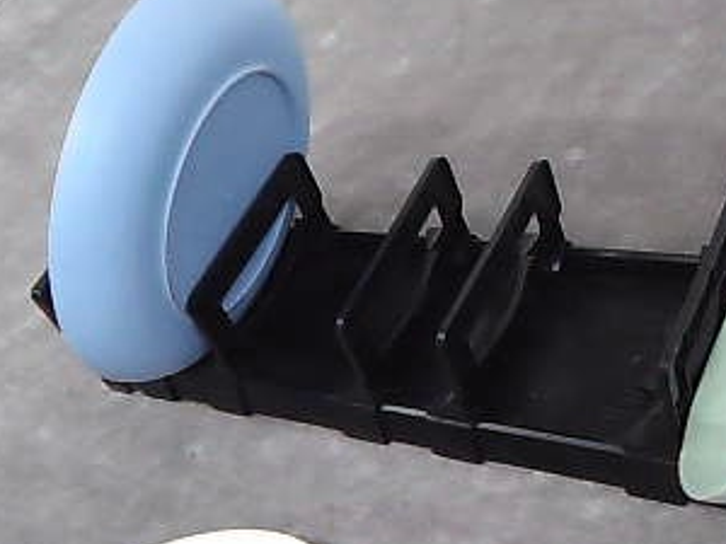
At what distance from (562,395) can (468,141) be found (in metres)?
0.203

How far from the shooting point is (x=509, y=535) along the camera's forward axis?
43.6cm

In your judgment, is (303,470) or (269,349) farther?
(269,349)

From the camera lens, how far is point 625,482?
1.398 ft

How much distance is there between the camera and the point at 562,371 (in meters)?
0.476

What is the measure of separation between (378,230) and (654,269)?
164mm

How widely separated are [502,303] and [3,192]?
44.7 centimetres

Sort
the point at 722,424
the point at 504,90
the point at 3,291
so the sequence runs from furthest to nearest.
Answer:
1. the point at 3,291
2. the point at 504,90
3. the point at 722,424

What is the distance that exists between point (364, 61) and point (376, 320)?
291 millimetres

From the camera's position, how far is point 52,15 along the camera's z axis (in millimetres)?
968

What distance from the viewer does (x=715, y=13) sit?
2.027 feet

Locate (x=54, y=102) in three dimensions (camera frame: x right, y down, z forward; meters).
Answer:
(-0.236, -0.129, 0.851)

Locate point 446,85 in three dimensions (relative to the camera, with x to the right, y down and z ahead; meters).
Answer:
(0.050, -0.111, 0.669)

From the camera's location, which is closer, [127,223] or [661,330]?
[127,223]

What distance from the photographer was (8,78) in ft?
2.995

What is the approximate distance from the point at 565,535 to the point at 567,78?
29.6 centimetres

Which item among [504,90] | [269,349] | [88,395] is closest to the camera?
[269,349]

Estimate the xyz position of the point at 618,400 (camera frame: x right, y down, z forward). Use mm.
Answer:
(107, 54, 455)

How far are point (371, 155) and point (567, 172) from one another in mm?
127

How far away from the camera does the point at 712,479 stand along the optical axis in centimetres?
35.5

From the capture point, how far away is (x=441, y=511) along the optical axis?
1.497 ft

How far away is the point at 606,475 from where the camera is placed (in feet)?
1.416
